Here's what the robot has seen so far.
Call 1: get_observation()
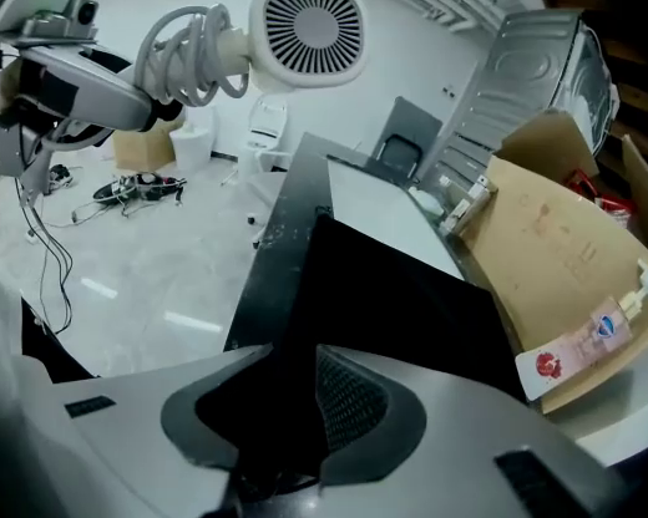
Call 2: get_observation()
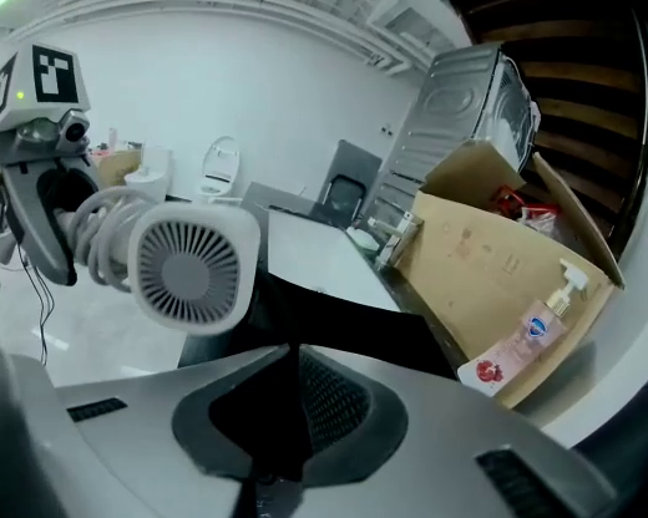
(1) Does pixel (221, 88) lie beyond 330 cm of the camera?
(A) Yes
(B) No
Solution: (B) No
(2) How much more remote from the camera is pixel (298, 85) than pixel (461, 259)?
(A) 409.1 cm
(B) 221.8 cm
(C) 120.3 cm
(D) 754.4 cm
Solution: (C) 120.3 cm
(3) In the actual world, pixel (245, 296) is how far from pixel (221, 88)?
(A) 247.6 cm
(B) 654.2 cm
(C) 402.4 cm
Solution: (A) 247.6 cm
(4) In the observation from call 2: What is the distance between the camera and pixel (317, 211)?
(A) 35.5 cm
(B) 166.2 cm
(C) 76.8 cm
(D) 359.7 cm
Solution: (C) 76.8 cm
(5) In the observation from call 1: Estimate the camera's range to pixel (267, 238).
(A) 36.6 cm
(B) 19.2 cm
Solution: (B) 19.2 cm
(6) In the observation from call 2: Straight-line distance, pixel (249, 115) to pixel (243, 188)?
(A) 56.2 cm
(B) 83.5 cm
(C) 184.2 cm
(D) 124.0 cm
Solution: (B) 83.5 cm
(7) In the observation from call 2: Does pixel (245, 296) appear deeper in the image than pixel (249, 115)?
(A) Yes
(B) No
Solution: (B) No
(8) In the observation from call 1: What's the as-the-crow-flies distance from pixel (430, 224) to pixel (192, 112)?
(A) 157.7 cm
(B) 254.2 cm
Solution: (B) 254.2 cm
